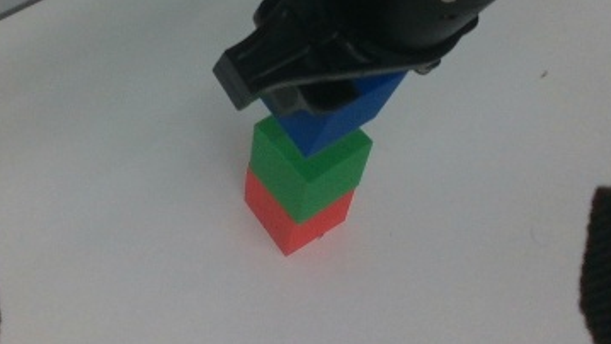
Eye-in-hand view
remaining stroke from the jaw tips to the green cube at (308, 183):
11 inches
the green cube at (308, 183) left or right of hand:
right
